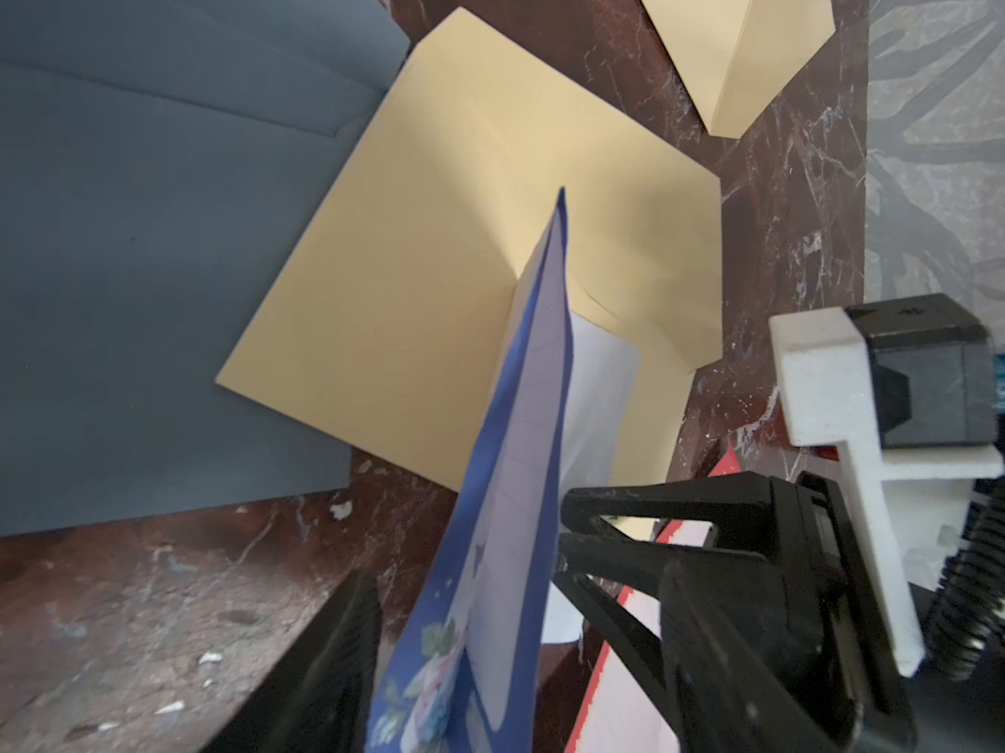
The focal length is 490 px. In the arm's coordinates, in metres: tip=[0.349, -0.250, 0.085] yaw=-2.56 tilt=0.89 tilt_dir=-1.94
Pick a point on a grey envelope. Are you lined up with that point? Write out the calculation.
Grey envelope: pixel (53, 221)
Going straight down, the gripper lands at: (353, 496)
Gap right in the image: about -0.064 m
Gap up in the image: about 0.068 m
Image right, in the arm's axes = (cos(yaw), sin(yaw)) = (cos(-2.56), sin(-2.56)) = (-0.836, -0.549)
Image up, in the arm's axes = (-sin(yaw), cos(yaw)) = (0.549, -0.836)
Move = gap right * image right + gap up * image up = -0.064 * (-0.836, -0.549) + 0.068 * (0.549, -0.836) = (0.091, -0.022) m
New position = tip + move = (0.349, -0.250) + (0.091, -0.022) = (0.440, -0.272) m
Distance to move = sqrt(0.091^2 + (-0.022)^2) = 0.094 m
Lined up (within 0.02 m)? 0.094 >= 0.02, so no
